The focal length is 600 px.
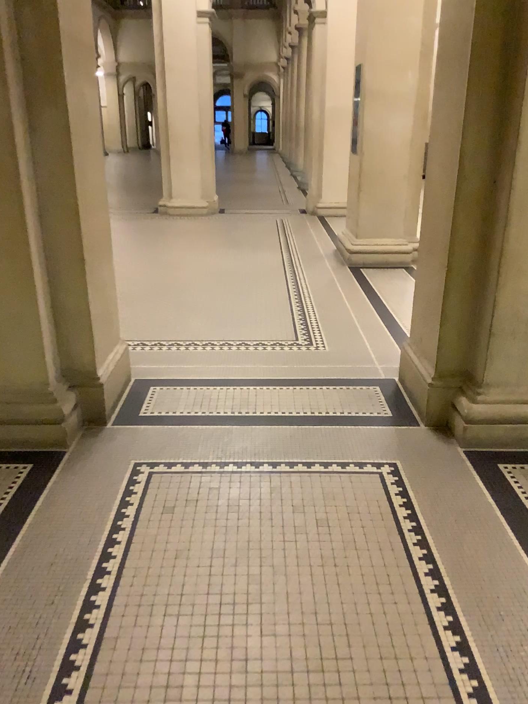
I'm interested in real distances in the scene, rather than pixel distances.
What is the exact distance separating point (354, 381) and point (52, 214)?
1.96 metres

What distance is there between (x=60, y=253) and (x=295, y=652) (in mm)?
2029

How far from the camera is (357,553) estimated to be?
220 cm

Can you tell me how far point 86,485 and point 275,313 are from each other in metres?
2.59

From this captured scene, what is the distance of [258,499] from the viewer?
251 cm

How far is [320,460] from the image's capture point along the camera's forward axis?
2807mm

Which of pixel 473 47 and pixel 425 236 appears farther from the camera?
pixel 425 236

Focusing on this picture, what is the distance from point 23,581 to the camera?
2058 millimetres

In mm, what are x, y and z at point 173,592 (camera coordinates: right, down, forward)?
(-301, 804, 2008)

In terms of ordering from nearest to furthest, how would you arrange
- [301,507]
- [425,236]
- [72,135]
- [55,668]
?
[55,668] < [301,507] < [72,135] < [425,236]

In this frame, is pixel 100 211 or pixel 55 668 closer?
pixel 55 668

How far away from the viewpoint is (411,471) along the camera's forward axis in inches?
107

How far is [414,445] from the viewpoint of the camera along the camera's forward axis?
2943 mm

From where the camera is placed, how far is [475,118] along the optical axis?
8.73 ft

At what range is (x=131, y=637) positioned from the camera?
6.01 feet

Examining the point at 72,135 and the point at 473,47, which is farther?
the point at 72,135

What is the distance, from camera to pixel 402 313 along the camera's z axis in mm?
4855

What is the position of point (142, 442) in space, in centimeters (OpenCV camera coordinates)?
(-59, 45, 294)

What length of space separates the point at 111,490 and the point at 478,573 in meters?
1.48

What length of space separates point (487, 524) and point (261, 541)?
0.89m

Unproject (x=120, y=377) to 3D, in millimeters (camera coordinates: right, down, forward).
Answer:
(-859, 155, 3578)

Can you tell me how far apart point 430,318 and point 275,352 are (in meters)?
1.36

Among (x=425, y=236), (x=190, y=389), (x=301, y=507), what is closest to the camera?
(x=301, y=507)
